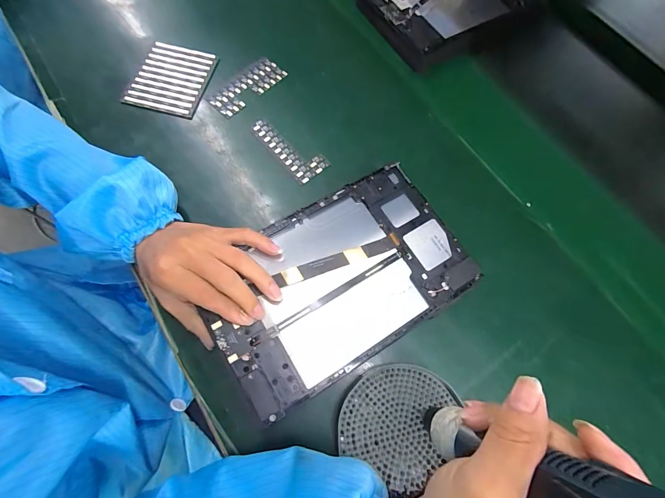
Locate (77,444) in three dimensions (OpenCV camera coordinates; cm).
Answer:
(-17.6, 13.5, 22.1)

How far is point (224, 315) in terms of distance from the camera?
266 mm

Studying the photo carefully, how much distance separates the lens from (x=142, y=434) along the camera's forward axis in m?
0.346

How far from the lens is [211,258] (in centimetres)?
26.3

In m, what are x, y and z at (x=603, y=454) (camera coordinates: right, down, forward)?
(0.121, 0.092, 0.143)

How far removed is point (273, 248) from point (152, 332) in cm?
22.7

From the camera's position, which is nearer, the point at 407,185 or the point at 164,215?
the point at 164,215

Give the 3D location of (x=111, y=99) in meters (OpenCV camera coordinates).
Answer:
(-0.267, -0.180, 0.385)

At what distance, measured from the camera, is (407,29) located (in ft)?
1.358

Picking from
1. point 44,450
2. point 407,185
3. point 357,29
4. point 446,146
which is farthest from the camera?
point 357,29

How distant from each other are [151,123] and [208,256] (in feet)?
0.740

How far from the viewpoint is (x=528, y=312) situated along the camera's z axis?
0.324 meters

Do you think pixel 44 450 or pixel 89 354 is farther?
pixel 89 354

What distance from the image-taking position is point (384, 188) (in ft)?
1.092

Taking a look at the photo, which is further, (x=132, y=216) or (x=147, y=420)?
(x=147, y=420)

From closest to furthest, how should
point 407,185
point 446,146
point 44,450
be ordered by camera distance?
point 44,450 → point 407,185 → point 446,146

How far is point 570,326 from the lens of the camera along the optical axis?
321mm

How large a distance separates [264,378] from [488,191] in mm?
302

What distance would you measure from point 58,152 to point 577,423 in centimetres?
42.3

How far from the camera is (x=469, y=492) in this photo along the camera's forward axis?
0.487 feet

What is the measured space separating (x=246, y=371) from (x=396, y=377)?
0.134 meters

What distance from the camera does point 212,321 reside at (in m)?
0.275

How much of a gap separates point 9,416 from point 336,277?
24.0 cm
